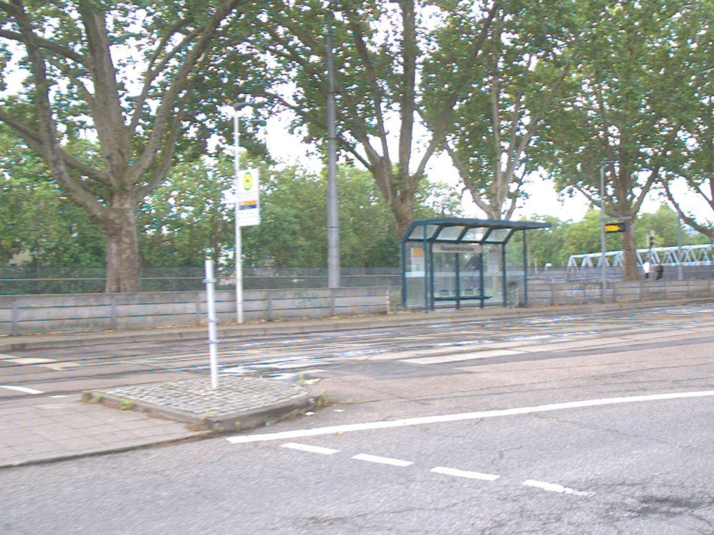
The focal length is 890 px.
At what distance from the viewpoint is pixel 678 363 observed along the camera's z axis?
1200 cm

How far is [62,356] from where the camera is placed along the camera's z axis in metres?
13.7

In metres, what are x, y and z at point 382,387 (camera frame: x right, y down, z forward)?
(0.29, 1.27, 9.87)

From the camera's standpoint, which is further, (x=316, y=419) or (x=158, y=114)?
(x=158, y=114)

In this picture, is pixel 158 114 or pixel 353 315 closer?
pixel 353 315

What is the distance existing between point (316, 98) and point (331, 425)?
26.1 meters

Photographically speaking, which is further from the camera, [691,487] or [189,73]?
[189,73]

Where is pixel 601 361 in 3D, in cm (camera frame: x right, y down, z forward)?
(344, 126, 1230)

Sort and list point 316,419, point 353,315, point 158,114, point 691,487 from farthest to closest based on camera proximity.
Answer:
point 158,114 > point 353,315 > point 316,419 > point 691,487

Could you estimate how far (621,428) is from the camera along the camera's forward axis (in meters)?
7.66

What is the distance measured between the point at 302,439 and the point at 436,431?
1155 millimetres

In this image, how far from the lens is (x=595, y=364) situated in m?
11.9

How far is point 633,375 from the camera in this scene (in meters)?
10.8

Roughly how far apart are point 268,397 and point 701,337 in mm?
9708

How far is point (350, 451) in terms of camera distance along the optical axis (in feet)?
22.3

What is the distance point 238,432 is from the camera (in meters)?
7.51

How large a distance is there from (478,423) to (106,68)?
20118mm

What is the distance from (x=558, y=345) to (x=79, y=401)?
26.2ft

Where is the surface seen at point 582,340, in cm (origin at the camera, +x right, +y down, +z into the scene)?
(382, 118, 1482)

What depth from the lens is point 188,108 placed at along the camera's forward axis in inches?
1188

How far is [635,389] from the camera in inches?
382

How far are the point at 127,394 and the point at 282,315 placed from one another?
14362 mm

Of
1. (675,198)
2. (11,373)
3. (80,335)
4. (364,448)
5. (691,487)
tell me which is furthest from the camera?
(675,198)
